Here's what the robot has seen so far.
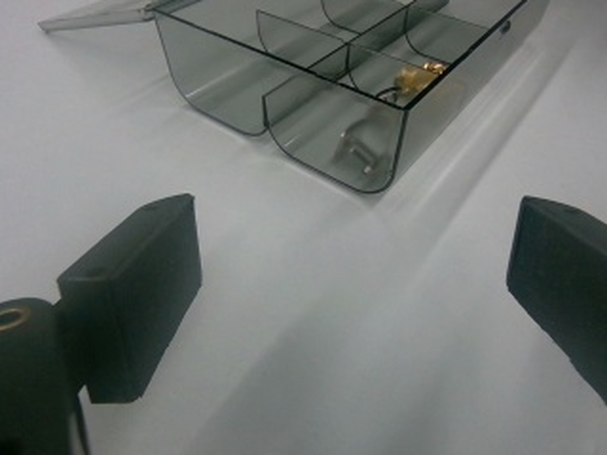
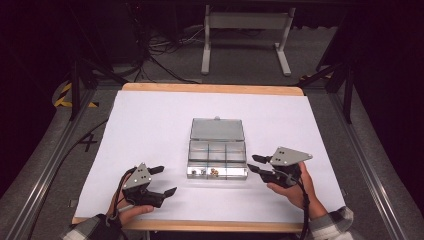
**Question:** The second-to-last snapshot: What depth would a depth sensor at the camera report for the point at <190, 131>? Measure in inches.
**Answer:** 7.7

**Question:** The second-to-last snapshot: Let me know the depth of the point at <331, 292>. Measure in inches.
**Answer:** 5.4

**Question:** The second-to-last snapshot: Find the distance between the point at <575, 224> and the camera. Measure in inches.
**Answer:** 2.8

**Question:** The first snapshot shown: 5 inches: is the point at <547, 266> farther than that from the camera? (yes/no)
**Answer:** no

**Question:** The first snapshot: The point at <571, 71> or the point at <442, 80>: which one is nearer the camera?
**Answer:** point at <442, 80>

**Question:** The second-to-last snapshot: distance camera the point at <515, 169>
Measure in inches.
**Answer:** 6.9

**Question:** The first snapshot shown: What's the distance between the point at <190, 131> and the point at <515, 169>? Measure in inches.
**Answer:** 5.8

